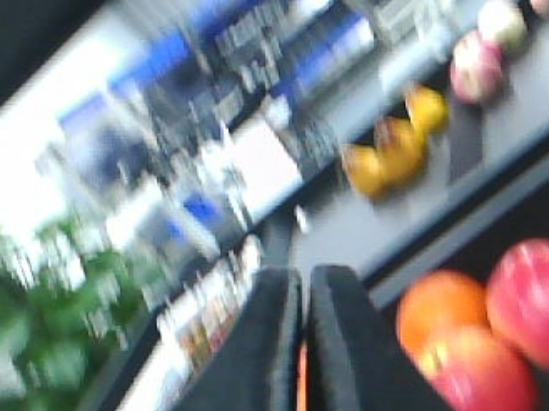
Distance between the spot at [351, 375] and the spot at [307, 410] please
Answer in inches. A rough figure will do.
1
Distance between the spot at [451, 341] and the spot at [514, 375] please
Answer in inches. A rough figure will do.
2
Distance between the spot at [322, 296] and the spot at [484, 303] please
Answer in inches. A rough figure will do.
25
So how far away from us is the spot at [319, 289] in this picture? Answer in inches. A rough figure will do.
5
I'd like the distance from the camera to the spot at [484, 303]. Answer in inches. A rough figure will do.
28
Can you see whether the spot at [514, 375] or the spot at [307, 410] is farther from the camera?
spot at [514, 375]
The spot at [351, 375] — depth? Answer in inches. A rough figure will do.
4
